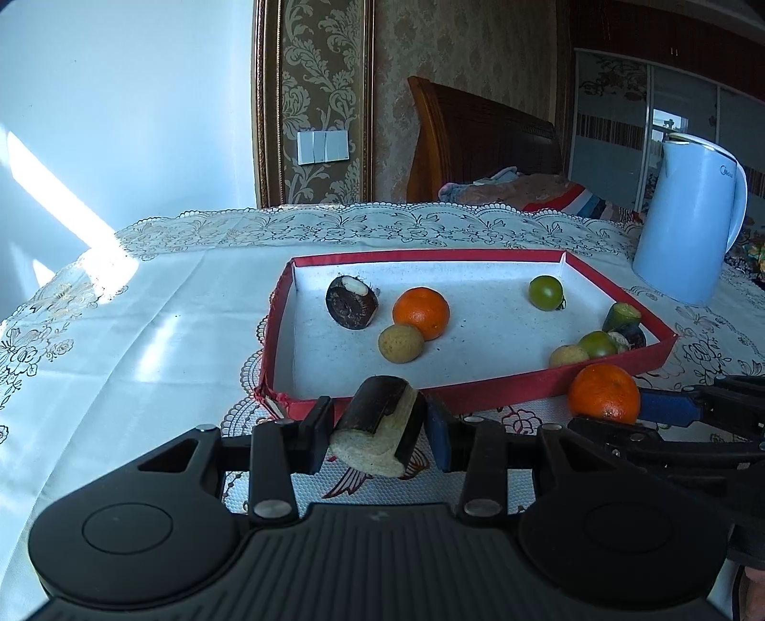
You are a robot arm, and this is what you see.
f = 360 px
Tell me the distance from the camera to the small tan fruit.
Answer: 241 millimeters
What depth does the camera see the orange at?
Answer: 264 millimeters
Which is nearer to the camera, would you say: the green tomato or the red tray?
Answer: the red tray
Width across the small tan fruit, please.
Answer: 31 millimeters
